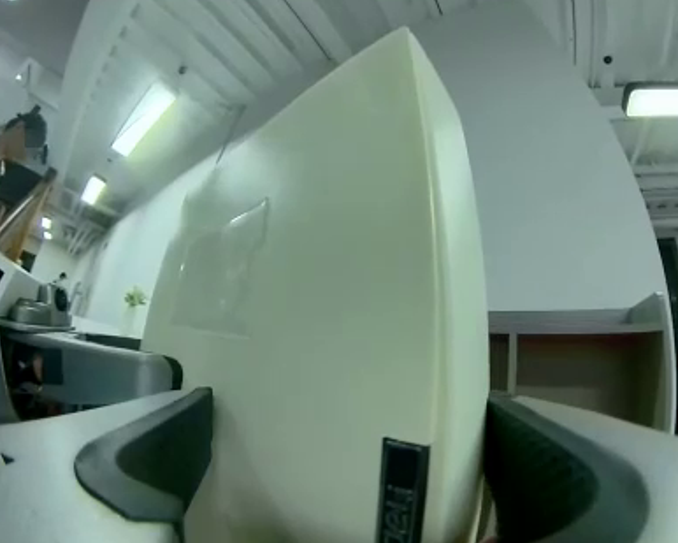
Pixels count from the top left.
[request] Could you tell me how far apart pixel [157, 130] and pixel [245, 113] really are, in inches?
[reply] 43.4
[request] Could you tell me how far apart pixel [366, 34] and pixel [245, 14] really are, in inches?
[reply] 30.0
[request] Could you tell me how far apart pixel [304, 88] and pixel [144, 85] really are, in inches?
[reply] 59.6
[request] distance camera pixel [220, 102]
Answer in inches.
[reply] 71.3
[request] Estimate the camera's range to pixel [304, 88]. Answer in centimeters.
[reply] 140.2
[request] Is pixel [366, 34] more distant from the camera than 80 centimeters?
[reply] Yes
